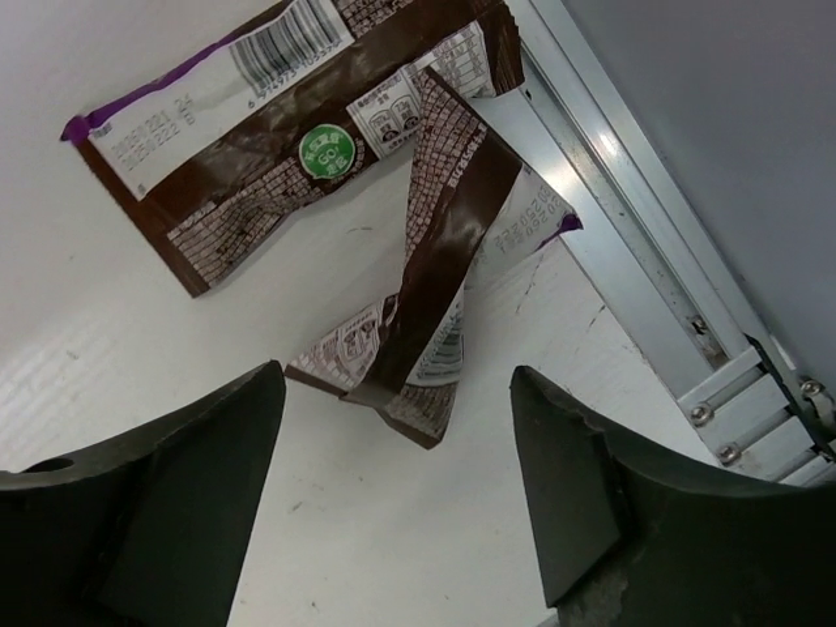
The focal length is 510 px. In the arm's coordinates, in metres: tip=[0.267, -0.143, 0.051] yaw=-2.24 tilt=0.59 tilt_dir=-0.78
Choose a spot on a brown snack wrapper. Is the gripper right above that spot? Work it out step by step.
Brown snack wrapper: pixel (483, 212)
Where the gripper would land: (396, 374)
Offset right in the picture ~ 0.022 m
Offset up in the picture ~ 0.048 m
Picture right, in the arm's axes = (cos(yaw), sin(yaw)) = (cos(-2.24), sin(-2.24)) = (-0.620, -0.784)
Picture up, in the arm's axes = (-sin(yaw), cos(yaw)) = (0.784, -0.620)
Move = offset right * picture right + offset up * picture up = 0.022 * (-0.620, -0.784) + 0.048 * (0.784, -0.620) = (0.024, -0.047) m
Goal = tip + move = (0.267, -0.143) + (0.024, -0.047) = (0.291, -0.190) m
Distance to move = sqrt(0.024**2 + (-0.047)**2) = 0.053 m
Lined up (within 0.02 m)? 0.053 >= 0.02, so no
